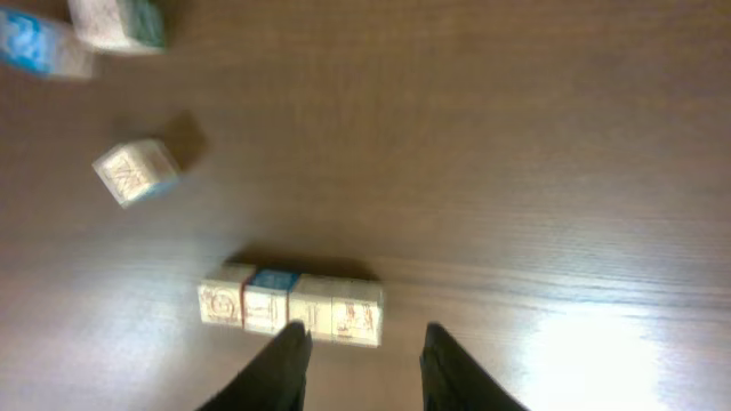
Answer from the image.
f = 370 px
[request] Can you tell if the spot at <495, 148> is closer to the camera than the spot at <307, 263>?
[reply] Yes
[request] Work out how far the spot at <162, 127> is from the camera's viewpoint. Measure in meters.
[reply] 0.267 m
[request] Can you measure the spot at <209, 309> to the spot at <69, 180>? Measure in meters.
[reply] 0.159 m
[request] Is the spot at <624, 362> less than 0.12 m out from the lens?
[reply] No
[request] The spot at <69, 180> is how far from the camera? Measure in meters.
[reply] 0.293 m
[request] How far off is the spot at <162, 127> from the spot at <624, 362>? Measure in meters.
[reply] 0.366 m
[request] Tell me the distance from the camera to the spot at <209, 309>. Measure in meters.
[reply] 0.263 m
